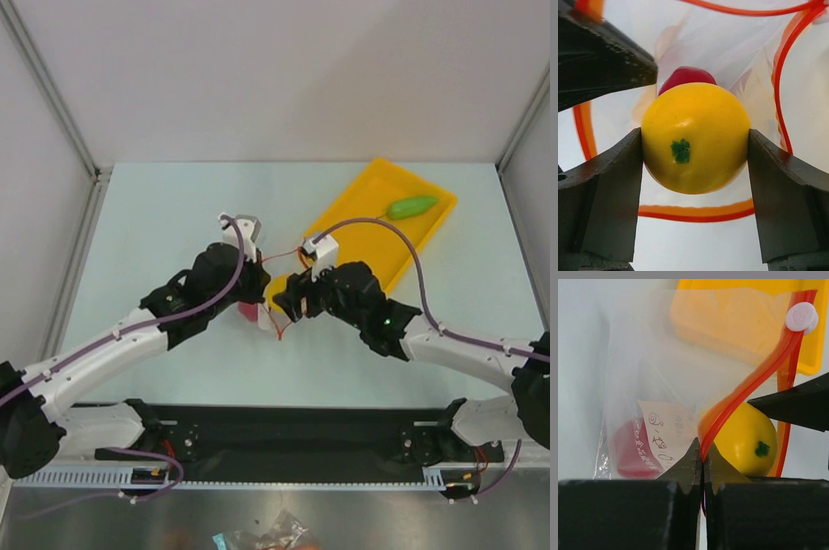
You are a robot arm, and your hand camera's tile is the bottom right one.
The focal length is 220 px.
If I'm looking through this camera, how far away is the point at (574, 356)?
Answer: 12.9 inches
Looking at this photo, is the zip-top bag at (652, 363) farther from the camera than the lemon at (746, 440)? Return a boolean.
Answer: true
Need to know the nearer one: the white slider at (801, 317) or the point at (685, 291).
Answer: the white slider at (801, 317)
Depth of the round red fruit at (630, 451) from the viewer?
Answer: 12.3 inches
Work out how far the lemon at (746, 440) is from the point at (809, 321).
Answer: 3.4 inches
